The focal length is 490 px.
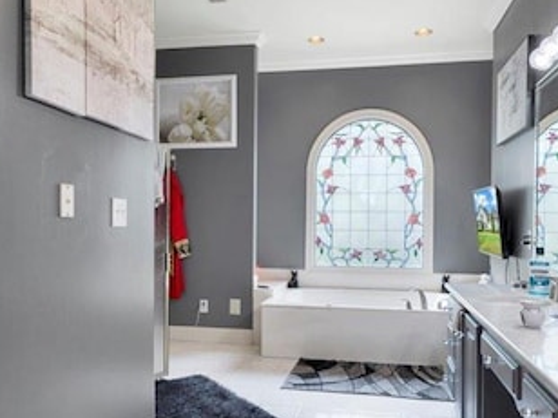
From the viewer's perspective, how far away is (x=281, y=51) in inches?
193

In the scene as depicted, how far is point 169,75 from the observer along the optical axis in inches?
188

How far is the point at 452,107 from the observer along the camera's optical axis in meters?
4.87

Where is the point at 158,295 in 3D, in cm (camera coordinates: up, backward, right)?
(-66, -358, -90)

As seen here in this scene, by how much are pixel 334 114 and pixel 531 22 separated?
85.2 inches

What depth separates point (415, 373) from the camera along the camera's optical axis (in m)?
3.77

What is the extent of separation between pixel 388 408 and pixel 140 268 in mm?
1871

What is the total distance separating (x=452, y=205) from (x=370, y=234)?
0.84 metres

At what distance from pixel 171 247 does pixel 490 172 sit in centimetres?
309

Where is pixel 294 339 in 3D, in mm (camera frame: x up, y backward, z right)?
(-1120, -4083, 130)

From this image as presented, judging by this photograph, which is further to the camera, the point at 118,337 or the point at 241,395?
the point at 241,395

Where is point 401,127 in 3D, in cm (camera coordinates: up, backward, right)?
(81, -498, 123)

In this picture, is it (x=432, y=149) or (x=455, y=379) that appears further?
(x=432, y=149)

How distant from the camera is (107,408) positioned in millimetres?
1957

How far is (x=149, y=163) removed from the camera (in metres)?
2.37

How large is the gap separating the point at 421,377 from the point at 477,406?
1525mm

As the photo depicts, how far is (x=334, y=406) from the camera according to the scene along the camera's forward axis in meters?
3.09

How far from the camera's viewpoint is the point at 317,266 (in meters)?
5.04

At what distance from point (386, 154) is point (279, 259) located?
1550 millimetres

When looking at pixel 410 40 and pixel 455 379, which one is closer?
pixel 455 379

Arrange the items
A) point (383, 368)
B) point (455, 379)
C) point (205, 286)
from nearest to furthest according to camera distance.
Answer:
point (455, 379), point (383, 368), point (205, 286)

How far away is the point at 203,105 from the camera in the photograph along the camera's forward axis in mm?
4693

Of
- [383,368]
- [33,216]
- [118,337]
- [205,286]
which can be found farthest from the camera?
[205,286]
